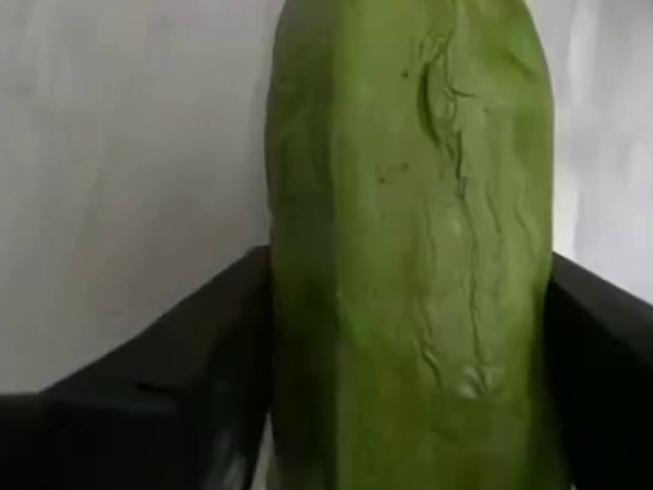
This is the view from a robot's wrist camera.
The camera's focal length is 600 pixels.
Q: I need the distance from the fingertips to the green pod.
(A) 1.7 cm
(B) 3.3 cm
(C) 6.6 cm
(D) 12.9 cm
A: B
